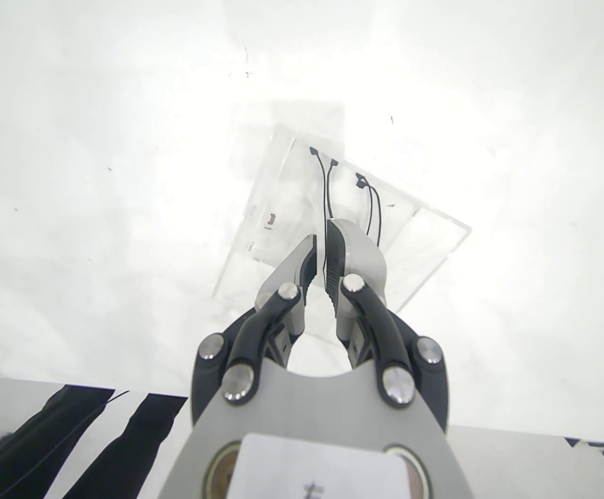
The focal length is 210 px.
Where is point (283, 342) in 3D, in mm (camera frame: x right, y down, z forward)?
(-14, 41, 79)

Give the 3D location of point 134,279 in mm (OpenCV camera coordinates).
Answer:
(-140, 35, 159)

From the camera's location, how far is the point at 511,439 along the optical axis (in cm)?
122.7

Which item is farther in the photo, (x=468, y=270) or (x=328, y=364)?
(x=328, y=364)

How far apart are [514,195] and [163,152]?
207mm

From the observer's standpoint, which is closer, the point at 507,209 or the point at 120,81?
the point at 120,81

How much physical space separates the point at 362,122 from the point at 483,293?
0.488 ft

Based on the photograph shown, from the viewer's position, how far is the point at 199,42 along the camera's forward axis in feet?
0.329

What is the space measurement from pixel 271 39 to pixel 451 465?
0.160 m

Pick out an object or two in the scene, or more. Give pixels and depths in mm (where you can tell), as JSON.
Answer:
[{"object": "thin black zip tie", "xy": [325, 183]}, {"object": "clear square plastic tray", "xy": [425, 245]}, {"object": "white paper label", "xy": [321, 472], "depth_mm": 42}]

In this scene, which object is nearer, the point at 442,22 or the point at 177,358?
the point at 442,22

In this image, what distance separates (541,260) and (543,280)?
0.019 m

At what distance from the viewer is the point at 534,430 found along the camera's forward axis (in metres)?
0.228

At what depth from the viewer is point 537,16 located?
9.2 cm

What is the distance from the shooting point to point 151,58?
0.103m

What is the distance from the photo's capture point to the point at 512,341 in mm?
174

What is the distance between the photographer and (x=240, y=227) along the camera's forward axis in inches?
5.48

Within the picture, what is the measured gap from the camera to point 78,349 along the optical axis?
0.192 metres
